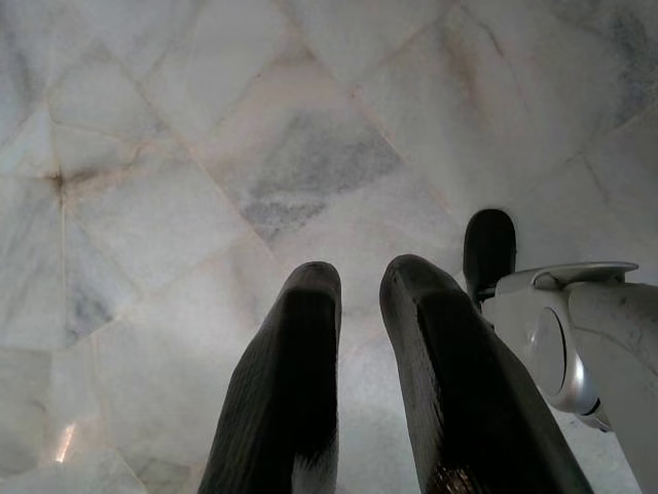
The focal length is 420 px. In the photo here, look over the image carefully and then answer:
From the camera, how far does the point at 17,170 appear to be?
77.2 cm

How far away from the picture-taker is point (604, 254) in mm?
601

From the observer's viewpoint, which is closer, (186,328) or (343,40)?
(343,40)

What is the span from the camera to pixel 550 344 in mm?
290

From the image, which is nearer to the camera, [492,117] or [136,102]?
[492,117]

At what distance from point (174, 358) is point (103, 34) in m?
0.573

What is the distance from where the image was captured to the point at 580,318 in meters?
0.252

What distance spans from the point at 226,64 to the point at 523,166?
0.488 metres

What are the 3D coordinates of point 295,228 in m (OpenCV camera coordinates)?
(-0.059, -0.028, 0.679)

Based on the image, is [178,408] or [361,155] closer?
[361,155]

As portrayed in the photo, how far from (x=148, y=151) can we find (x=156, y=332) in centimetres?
31.5

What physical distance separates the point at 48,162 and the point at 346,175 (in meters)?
0.547

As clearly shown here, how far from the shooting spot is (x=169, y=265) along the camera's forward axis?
2.386ft

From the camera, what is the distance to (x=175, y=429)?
2.459 ft

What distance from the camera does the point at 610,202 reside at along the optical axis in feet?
1.950

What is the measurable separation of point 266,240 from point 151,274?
0.221m

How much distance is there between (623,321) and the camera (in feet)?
0.702

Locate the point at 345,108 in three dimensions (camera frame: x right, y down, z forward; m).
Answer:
(0.021, -0.212, 0.649)

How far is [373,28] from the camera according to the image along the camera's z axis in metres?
0.634

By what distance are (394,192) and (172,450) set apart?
59.8cm

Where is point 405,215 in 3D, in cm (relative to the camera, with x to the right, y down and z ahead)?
(11.1, -4.7, 64.5)
